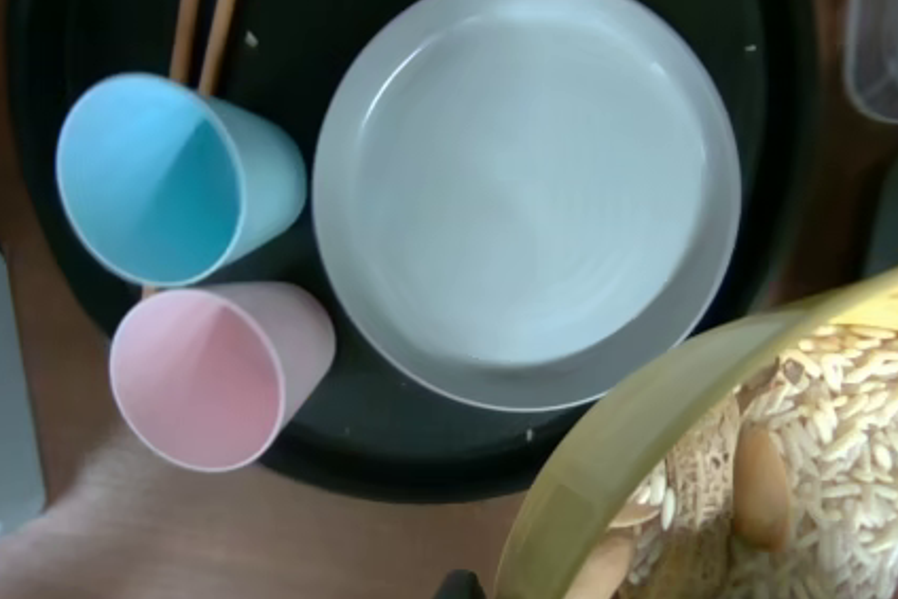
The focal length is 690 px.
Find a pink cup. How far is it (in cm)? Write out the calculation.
Pixel: (223, 348)
Opposite edges: (222, 286), (222, 470)
Apparent size = 470 − 286 = 184 px
Physical size ≈ 7.6 cm
Distance = focal length × physical size ÷ apparent size = 690 × 7.6 ÷ 184 = 28.5 cm
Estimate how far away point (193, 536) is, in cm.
40.5
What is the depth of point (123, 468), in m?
0.399
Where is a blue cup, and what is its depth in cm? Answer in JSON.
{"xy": [181, 170], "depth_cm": 31.0}
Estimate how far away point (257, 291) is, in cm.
29.9
